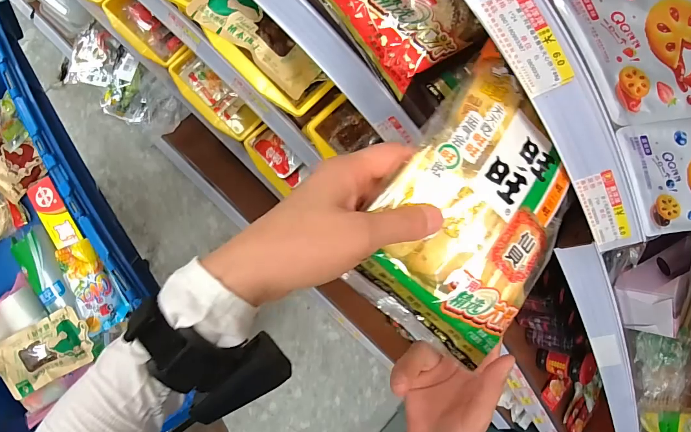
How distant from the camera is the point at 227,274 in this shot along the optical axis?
186mm

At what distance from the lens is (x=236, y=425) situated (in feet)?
3.647

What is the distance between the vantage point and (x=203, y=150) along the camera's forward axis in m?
0.850

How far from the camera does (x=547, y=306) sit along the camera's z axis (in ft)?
1.708

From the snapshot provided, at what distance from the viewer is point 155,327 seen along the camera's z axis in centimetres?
17.4

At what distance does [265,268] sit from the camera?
18.5cm

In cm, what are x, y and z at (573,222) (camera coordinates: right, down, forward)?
(19.5, 0.0, 29.9)

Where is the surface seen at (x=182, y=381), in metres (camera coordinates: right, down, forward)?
(-0.086, 0.087, 0.184)

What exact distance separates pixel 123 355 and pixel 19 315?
47.2 centimetres

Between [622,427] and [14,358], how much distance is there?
0.940 metres

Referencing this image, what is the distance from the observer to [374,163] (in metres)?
0.230

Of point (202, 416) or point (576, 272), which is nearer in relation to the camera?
point (202, 416)

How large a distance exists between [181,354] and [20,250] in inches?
19.37

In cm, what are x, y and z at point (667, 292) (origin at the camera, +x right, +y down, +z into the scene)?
(29.3, 5.6, 26.4)

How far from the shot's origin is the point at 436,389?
0.939ft

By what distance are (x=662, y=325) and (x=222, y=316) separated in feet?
1.287

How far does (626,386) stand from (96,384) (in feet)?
1.819

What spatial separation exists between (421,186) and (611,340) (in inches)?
12.27

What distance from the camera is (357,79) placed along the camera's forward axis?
33.4cm
